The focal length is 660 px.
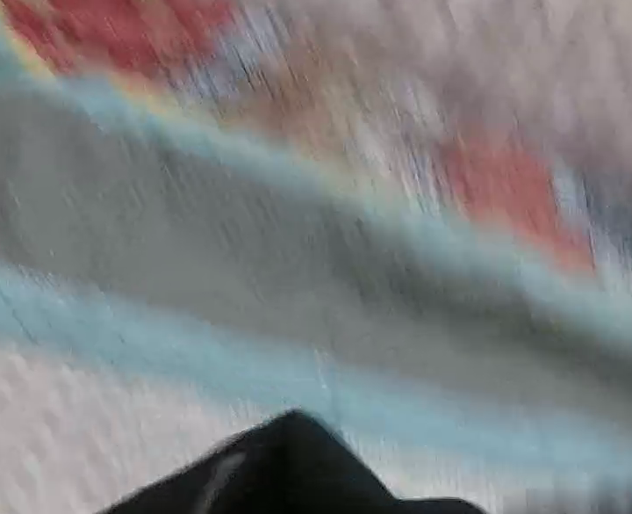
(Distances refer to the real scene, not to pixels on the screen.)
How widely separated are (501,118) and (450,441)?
1045mm

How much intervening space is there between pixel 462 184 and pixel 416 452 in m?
0.575

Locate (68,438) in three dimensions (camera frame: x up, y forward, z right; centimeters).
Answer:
(-10.8, 39.0, -16.1)

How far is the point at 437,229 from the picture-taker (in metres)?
0.766

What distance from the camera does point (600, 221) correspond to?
4.004ft

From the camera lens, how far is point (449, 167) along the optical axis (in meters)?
1.071

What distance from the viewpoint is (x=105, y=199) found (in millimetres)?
645

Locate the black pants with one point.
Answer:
(316, 503)

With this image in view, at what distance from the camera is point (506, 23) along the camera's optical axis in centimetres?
133.0

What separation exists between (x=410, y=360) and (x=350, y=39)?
34.48 inches

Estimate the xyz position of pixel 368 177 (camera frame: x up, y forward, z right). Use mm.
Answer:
(99, 817, 63)

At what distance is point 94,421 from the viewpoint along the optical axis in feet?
1.364

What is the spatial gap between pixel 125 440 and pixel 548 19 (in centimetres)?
128.5

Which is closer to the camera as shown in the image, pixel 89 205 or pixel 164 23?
pixel 89 205

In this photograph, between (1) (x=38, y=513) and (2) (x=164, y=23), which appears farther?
(2) (x=164, y=23)

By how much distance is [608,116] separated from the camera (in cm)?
143.7

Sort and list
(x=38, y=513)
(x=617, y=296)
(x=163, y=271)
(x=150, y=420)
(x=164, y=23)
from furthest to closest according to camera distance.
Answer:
(x=164, y=23) > (x=617, y=296) > (x=163, y=271) > (x=150, y=420) > (x=38, y=513)

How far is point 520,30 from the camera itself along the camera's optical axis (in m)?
1.340
